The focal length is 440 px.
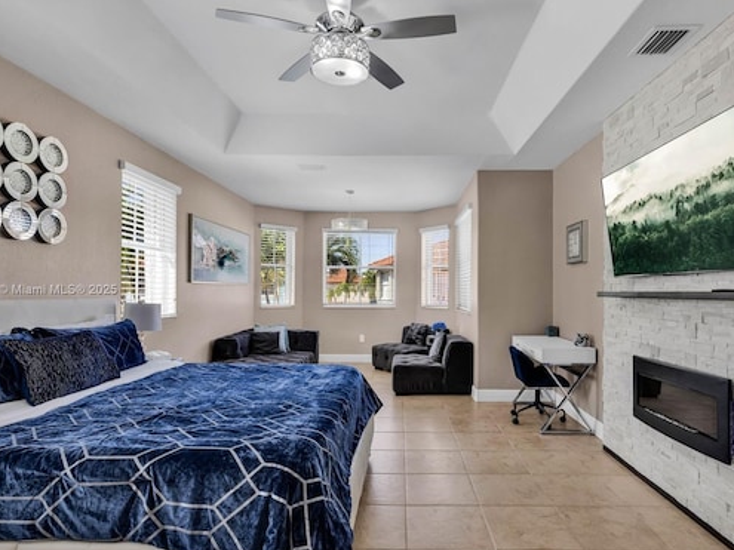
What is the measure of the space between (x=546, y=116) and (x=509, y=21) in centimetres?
78

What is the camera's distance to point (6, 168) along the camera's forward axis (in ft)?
9.39

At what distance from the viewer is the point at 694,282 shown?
8.05ft

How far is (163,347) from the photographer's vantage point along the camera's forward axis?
466cm

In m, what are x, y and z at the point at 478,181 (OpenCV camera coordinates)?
(1.33, -1.10, 5.12)

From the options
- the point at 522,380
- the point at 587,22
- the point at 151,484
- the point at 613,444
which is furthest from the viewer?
the point at 522,380

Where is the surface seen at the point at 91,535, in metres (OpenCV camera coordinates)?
(-0.96, 0.92, 1.59)

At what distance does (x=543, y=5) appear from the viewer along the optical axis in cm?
281

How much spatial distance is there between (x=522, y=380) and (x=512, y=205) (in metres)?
2.10

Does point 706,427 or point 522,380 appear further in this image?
point 522,380

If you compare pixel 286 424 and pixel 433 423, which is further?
pixel 433 423

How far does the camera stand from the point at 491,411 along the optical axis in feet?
15.2

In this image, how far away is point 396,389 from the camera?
5.46 meters

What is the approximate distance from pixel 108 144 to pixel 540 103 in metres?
3.54

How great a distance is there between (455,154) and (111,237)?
3.25m

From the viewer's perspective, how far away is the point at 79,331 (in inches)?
113

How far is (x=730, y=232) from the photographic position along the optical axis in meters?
2.05

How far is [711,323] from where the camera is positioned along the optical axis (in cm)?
230

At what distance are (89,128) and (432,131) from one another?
2.95 m

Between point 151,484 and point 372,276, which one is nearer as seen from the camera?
point 151,484

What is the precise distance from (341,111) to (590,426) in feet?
12.8

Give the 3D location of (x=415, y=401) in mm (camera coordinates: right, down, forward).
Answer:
(605, 1521, 5185)

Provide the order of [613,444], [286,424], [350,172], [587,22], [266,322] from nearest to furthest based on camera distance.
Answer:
[286,424]
[587,22]
[613,444]
[350,172]
[266,322]
